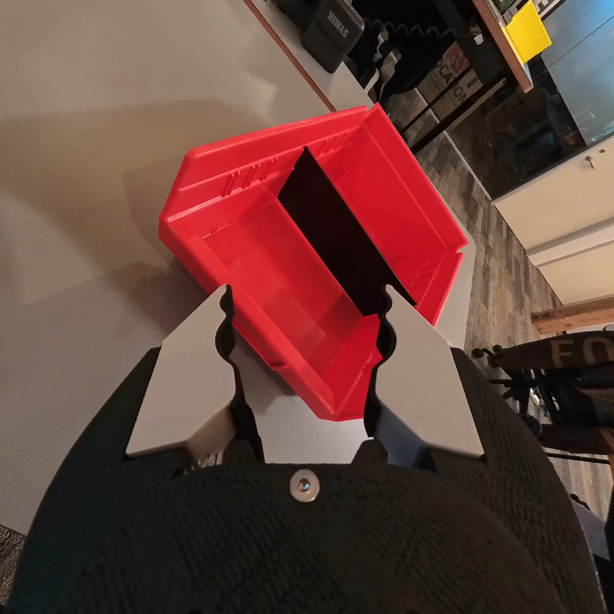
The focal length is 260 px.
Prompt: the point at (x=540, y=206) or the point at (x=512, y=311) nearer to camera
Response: the point at (x=512, y=311)

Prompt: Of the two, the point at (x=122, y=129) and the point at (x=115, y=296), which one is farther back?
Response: the point at (x=122, y=129)

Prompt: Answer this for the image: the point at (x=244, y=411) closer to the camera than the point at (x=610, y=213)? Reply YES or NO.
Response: YES

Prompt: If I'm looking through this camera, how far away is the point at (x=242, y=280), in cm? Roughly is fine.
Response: 25 cm

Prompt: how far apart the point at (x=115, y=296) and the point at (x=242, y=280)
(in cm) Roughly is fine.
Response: 10 cm

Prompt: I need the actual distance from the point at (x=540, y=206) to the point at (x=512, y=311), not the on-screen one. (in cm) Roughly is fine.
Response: 165 cm

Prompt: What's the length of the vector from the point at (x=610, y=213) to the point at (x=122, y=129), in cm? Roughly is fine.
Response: 476 cm

